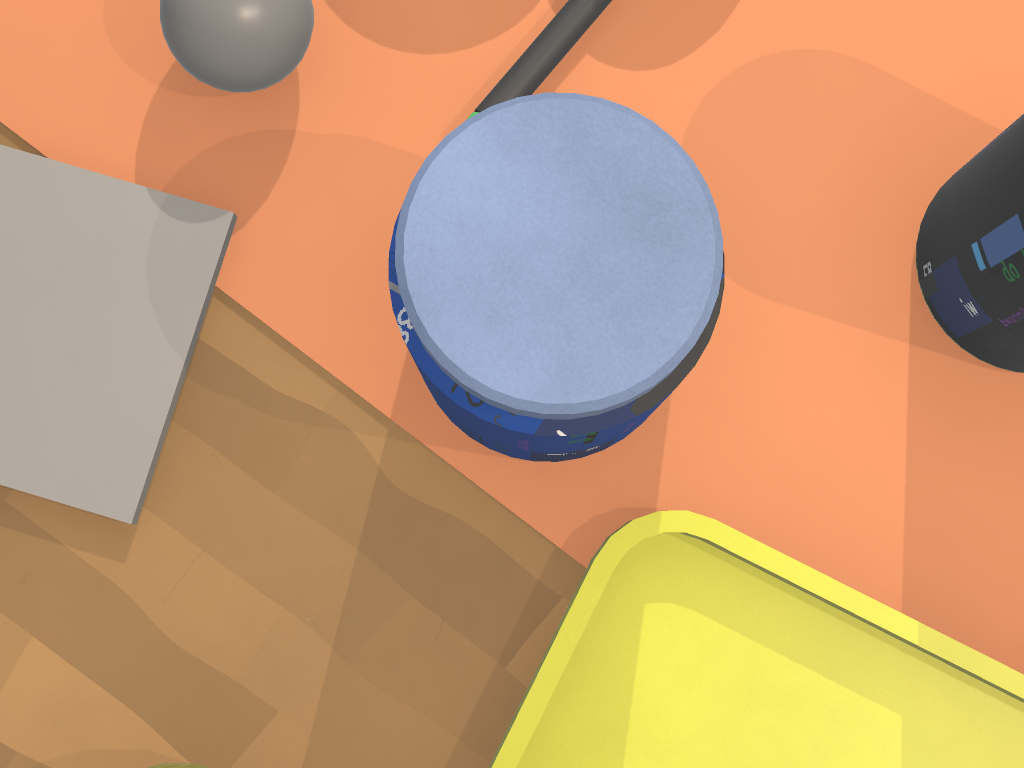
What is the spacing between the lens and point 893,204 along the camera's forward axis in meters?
0.407

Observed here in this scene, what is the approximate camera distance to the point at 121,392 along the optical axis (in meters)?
0.395

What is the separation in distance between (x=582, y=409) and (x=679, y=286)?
0.033 m

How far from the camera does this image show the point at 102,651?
393 mm

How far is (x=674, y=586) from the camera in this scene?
0.390 metres

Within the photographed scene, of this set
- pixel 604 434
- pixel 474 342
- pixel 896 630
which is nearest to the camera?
pixel 474 342

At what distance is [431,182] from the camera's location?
0.295 metres

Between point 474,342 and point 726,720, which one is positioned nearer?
point 474,342

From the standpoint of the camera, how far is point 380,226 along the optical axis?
0.406 meters

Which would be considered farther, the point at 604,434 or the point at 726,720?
the point at 726,720

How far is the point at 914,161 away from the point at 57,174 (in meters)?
0.251

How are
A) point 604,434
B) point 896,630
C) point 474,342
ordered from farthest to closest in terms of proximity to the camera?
point 896,630, point 604,434, point 474,342

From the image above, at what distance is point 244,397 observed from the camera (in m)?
0.402

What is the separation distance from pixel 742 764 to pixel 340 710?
0.113 metres

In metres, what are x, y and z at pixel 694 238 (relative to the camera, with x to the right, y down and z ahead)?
(0.039, -0.031, 0.294)

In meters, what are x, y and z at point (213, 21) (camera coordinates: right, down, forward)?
(-0.080, -0.097, 0.372)

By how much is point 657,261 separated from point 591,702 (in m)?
0.148

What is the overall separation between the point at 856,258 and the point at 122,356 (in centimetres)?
21.4

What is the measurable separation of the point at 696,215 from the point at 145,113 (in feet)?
0.634

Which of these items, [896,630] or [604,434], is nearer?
[604,434]

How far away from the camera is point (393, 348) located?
0.402m

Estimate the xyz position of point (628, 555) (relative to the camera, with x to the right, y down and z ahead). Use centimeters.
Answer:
(3.3, 4.8, 39.1)

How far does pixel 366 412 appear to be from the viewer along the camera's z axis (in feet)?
1.317
